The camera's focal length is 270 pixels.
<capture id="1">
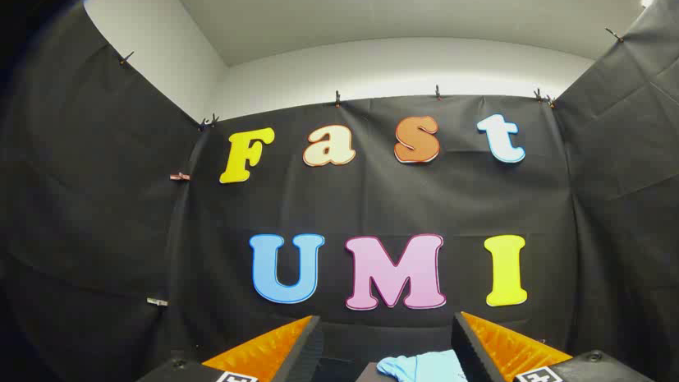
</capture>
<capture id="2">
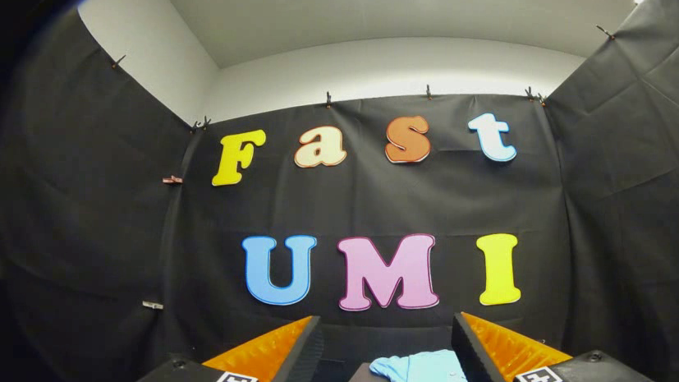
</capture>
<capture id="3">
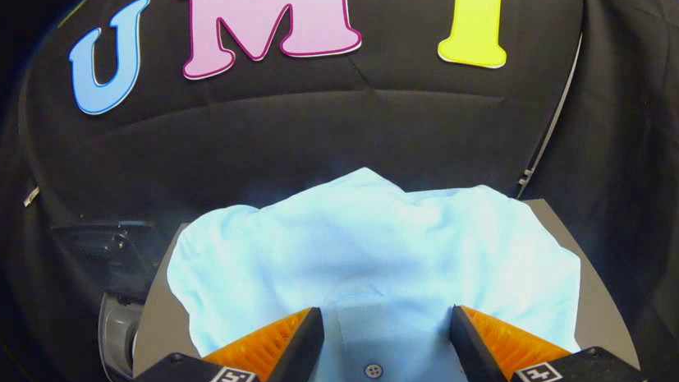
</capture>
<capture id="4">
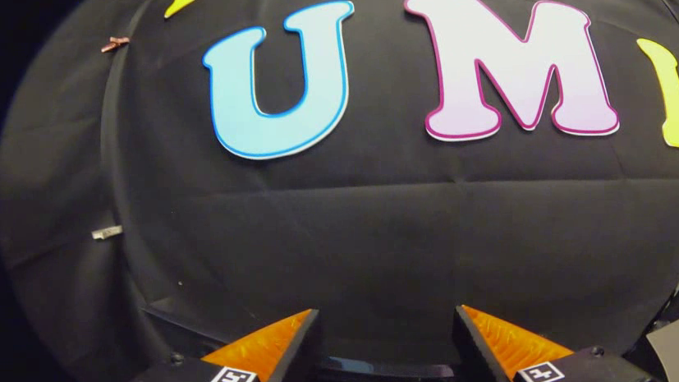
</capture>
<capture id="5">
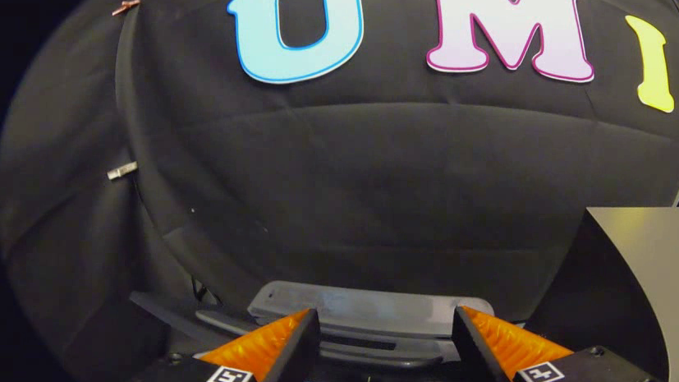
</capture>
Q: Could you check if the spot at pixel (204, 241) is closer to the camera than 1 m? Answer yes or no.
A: Yes
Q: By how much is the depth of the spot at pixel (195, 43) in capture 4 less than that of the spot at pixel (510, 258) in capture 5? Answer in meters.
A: 0.08 m
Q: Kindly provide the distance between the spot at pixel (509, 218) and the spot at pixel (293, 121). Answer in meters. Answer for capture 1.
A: Roughly 1.11 m
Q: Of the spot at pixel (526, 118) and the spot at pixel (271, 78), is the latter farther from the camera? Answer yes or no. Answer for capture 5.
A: Yes
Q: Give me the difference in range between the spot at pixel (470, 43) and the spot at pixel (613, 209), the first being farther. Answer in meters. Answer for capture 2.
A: Roughly 1.26 m
